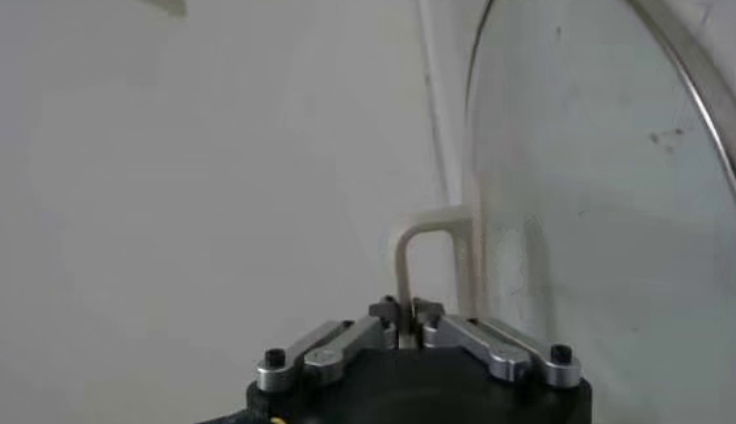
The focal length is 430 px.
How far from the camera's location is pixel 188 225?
1.956 feet

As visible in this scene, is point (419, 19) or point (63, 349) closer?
point (419, 19)

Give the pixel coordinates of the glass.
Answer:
(614, 225)

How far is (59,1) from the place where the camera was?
54.9cm

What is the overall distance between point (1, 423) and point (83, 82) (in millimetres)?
520

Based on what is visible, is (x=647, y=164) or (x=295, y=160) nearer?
(x=647, y=164)

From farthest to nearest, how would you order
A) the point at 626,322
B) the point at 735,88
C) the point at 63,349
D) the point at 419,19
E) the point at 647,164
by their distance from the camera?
the point at 63,349 → the point at 419,19 → the point at 626,322 → the point at 647,164 → the point at 735,88

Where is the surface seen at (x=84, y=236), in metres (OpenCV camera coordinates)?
(-0.392, 0.034, 0.606)

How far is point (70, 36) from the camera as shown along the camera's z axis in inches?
21.92

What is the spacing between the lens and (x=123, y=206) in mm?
596

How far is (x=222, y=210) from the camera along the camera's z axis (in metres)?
0.59

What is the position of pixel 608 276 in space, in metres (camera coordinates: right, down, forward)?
(0.091, 0.024, 0.160)

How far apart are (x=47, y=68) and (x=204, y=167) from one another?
0.23 m

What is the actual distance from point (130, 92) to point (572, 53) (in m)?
0.57

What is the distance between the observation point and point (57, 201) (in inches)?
23.53

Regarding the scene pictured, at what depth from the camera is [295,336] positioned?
0.62 metres

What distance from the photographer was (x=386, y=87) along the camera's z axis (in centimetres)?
55.1

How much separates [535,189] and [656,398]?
107mm
